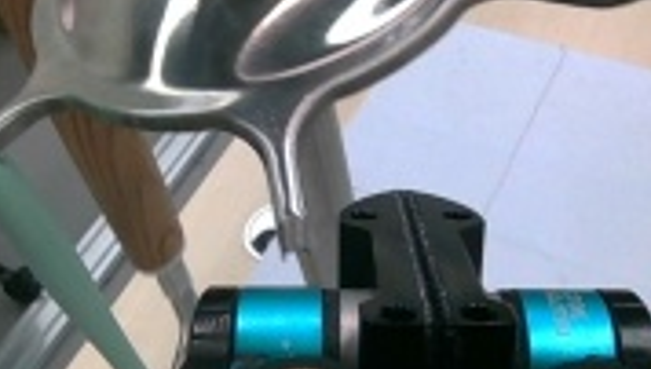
1. Where along the depth axis is the spot at <517, 246>, counting from the camera in millimetres?
548
2. Which is closer: the spot at <283, 1>, the spot at <188, 155>?
spot at <283, 1>
3. the spot at <583, 20> or the spot at <74, 184> nearer to camera
spot at <583, 20>
4. What's the depth to the spot at <290, 341> in millimetres?
88
5. Please verify whether the lens is less than 1000 mm from the spot at <535, 221>.
Yep
6. Roughly how far is the spot at <290, 341> from the spot at <517, 246> in the actual scene in millimetres?
481
